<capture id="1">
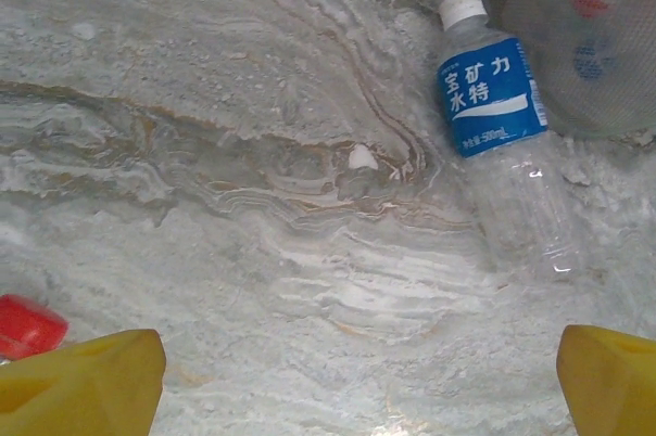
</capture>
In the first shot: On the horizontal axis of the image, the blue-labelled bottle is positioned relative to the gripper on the right.
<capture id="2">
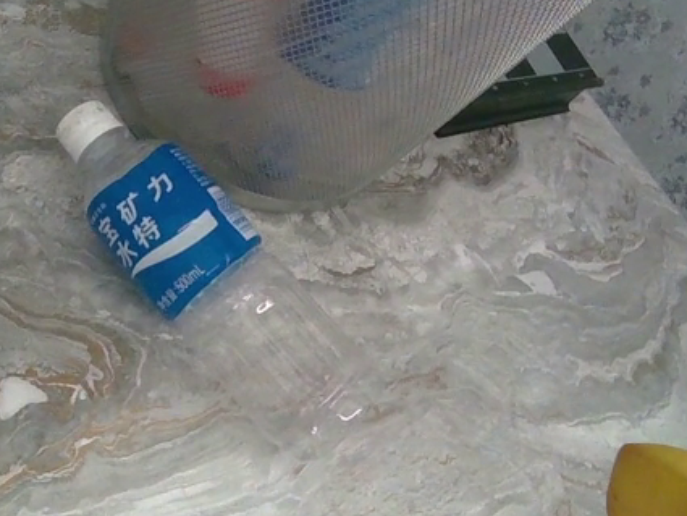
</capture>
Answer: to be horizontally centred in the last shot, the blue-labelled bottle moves right.
